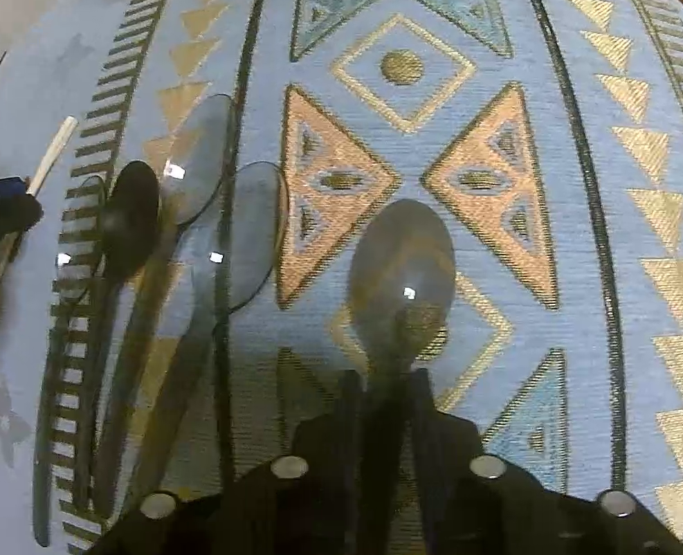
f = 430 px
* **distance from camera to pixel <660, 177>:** 13 cm
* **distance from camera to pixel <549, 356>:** 12 cm
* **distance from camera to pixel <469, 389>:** 12 cm
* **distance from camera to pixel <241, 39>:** 17 cm
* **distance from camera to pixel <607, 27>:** 14 cm
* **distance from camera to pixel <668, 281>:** 12 cm
